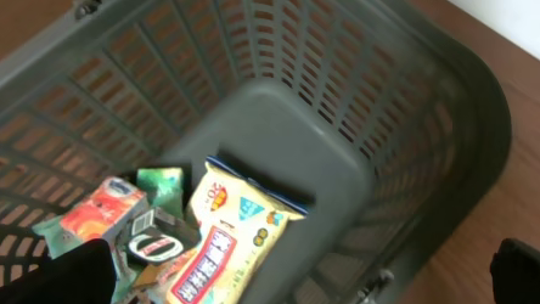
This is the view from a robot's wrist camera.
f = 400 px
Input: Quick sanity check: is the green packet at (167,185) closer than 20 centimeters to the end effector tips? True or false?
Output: false
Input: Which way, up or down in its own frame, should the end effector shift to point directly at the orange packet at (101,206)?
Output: down
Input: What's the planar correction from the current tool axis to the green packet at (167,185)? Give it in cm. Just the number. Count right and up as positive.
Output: (-15.4, -19.7)
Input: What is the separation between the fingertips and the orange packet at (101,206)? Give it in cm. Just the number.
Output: 38.7
